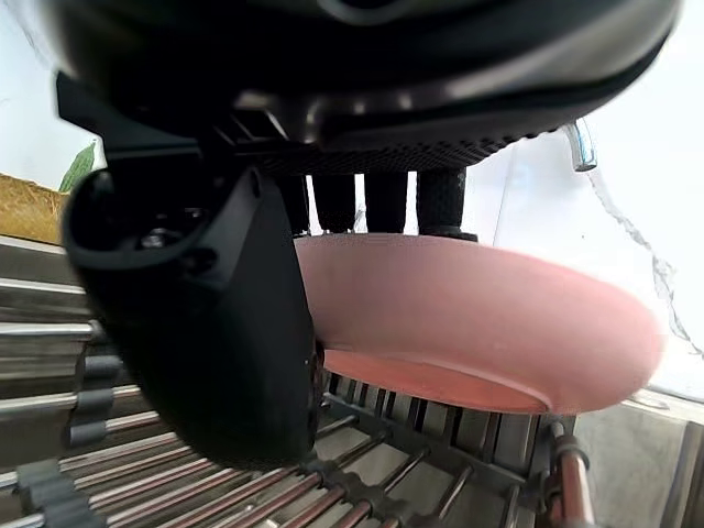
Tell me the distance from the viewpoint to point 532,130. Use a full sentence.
In this image, the depth of point 532,130 is roughly 6.6cm.

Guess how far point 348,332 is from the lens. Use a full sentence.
The depth of point 348,332 is 9.6cm.

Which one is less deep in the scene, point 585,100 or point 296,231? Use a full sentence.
Out of point 585,100 and point 296,231, closest to the camera is point 585,100.

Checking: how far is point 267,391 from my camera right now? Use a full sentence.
Point 267,391 sits 6.4cm from the camera.

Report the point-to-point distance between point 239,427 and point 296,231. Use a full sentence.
The segment joining point 239,427 and point 296,231 has a length of 6.7cm.

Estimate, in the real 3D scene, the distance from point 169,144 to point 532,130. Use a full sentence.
Point 169,144 and point 532,130 sit about 6.7cm from each other.

